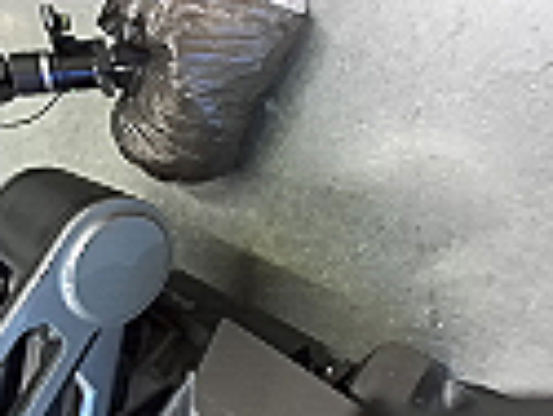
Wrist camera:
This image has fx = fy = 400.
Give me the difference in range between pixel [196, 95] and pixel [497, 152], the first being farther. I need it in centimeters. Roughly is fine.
9
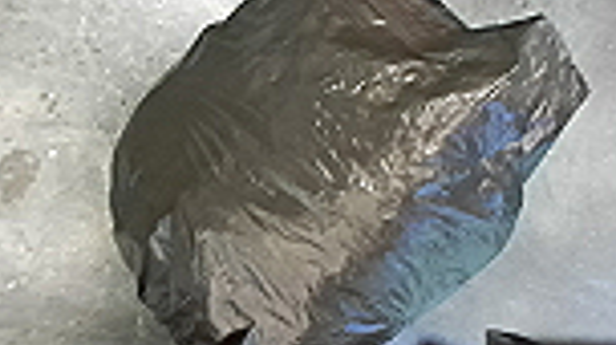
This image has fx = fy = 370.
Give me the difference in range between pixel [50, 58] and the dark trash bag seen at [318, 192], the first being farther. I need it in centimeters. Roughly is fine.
11
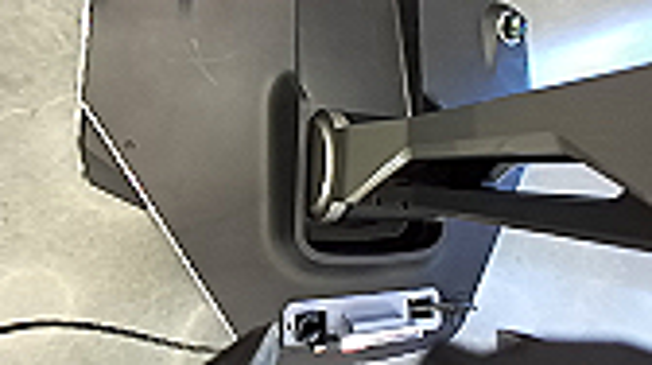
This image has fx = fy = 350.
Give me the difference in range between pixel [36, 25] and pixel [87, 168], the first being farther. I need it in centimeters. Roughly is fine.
18
